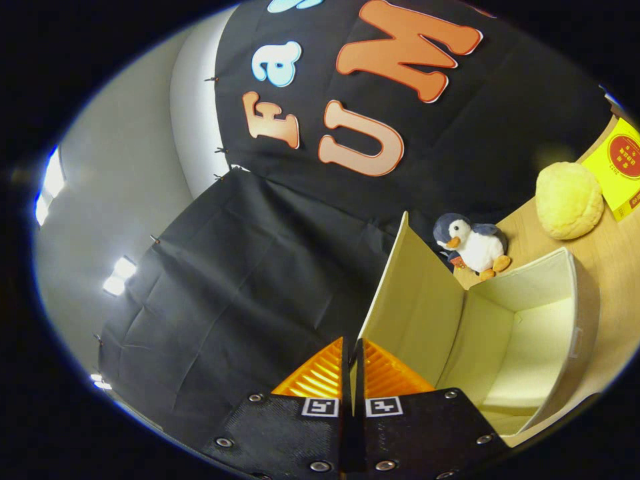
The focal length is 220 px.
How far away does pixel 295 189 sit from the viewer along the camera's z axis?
1129 mm

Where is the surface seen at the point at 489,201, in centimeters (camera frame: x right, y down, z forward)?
(54.6, -15.7, 54.8)

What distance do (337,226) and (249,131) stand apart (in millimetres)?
690

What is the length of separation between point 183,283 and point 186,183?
205.4cm

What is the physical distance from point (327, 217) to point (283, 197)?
0.268 meters

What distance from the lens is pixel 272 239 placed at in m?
0.959

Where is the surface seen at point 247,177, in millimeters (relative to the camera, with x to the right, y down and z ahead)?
(-425, -408, 1167)

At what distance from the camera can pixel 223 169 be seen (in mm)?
1534

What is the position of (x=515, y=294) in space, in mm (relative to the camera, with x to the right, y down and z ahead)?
(300, 96, 229)

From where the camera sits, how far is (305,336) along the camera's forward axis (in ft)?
2.381

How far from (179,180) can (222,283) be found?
2097mm

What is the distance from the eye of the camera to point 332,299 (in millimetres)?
824

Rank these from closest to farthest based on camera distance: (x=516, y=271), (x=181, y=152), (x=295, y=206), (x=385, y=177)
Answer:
(x=516, y=271)
(x=385, y=177)
(x=295, y=206)
(x=181, y=152)

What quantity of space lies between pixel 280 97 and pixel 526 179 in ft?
2.856

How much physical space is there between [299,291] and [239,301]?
0.790 feet

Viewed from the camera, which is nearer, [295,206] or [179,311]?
[179,311]

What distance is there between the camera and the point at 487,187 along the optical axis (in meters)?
0.517

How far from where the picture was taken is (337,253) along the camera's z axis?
0.943m

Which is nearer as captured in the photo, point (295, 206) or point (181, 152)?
point (295, 206)

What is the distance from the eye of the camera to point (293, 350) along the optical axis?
2.259ft

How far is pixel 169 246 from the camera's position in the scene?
87.7cm

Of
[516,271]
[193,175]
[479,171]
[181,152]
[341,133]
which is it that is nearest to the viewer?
[516,271]

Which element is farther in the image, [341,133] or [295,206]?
[295,206]
